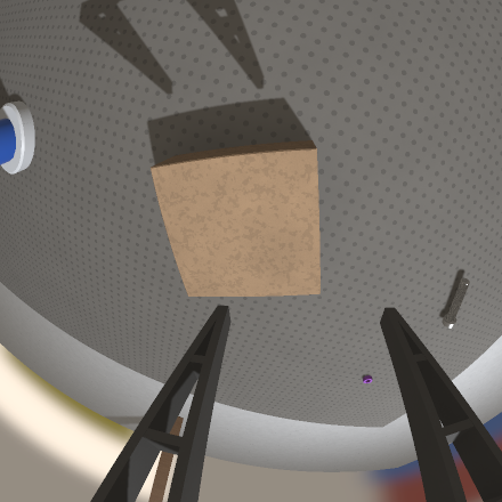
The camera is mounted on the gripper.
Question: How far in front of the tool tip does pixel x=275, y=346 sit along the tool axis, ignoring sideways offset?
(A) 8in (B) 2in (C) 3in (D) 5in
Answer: D

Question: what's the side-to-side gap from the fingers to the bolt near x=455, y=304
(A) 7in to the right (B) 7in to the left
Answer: A

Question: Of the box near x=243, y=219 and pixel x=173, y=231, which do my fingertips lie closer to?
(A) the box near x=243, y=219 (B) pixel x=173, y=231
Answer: A

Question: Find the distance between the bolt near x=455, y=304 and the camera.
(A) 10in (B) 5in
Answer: A

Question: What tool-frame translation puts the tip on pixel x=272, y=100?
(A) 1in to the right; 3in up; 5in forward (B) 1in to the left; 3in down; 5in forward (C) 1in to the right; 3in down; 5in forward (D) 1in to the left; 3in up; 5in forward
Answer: D

